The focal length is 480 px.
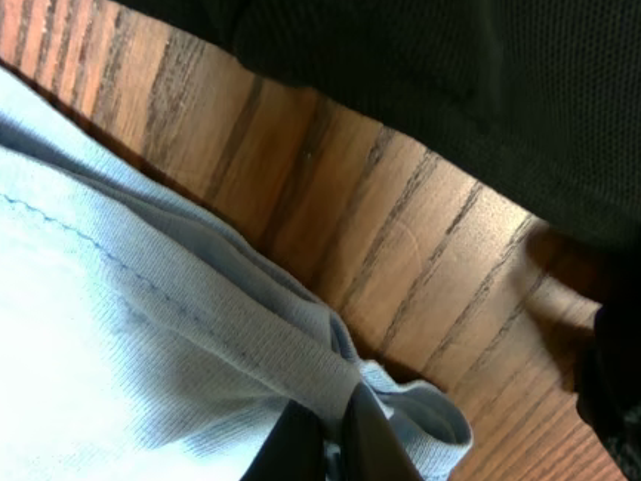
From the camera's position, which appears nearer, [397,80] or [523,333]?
[397,80]

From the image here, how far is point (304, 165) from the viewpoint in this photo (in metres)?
0.082

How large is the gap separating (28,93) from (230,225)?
0.038 m

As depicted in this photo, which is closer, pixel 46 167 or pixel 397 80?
pixel 397 80

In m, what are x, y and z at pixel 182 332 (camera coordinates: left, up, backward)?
(0.025, -0.017, -0.089)

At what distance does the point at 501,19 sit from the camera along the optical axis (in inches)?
2.56

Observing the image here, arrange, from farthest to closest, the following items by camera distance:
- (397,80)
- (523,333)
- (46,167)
(523,333) → (46,167) → (397,80)

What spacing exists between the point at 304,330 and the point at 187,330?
2.2 cm

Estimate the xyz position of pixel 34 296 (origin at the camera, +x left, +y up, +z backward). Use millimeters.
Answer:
(51, -10, -87)

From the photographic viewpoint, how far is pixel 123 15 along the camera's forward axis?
0.070 metres

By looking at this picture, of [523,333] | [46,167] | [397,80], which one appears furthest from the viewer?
[523,333]

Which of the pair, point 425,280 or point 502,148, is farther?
point 425,280

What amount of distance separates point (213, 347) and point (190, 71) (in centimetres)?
4.8

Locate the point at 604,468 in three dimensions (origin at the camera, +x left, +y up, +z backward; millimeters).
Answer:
(-73, -58, -120)

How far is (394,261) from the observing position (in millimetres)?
91

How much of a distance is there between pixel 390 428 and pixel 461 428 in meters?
0.040

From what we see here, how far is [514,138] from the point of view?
2.69 inches

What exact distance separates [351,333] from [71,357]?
0.055m

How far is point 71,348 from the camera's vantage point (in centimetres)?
9.2

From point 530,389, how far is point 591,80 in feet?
0.226

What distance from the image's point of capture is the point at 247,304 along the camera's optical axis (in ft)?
0.287

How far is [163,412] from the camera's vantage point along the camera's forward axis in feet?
0.320

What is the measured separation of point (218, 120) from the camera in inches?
3.06
